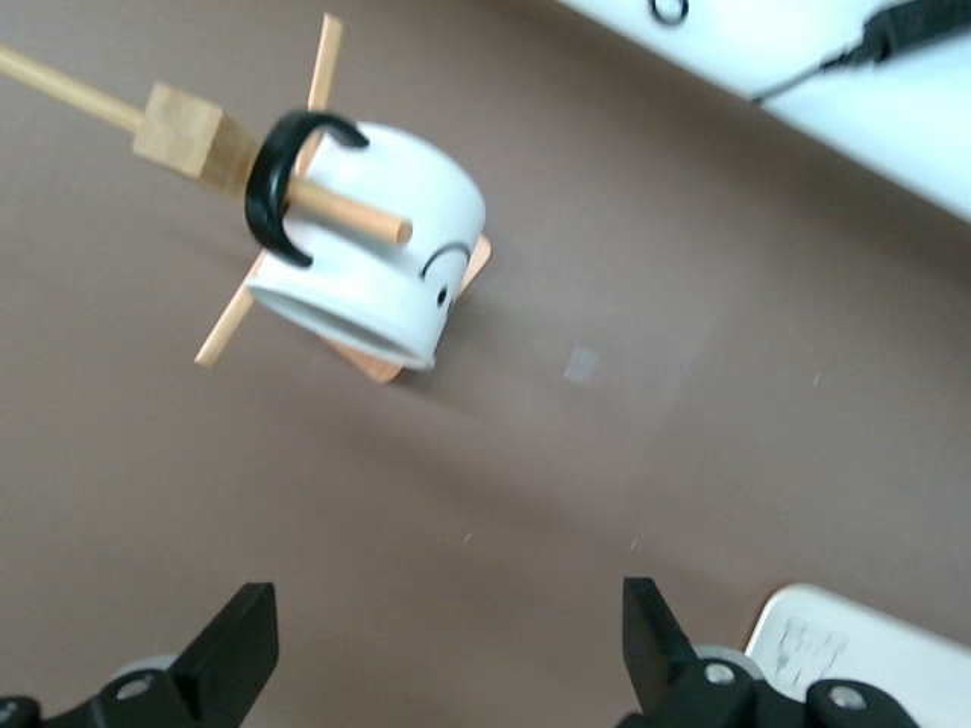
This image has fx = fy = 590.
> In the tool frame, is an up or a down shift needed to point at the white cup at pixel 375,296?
To aim directly at the white cup at pixel 375,296, the end effector must shift, in its own frame, up.
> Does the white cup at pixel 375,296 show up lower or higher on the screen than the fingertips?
The white cup at pixel 375,296 is higher in the shot.
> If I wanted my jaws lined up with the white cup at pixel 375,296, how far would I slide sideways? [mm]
Compared with the fingertips, the white cup at pixel 375,296 sits off to the side by 38 millimeters left.
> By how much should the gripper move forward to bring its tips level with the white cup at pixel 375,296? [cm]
The gripper's remaining advance to be level with the white cup at pixel 375,296 is 9.0 centimeters.
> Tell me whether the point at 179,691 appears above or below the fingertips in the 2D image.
The point at 179,691 appears below the fingertips in the 2D image.
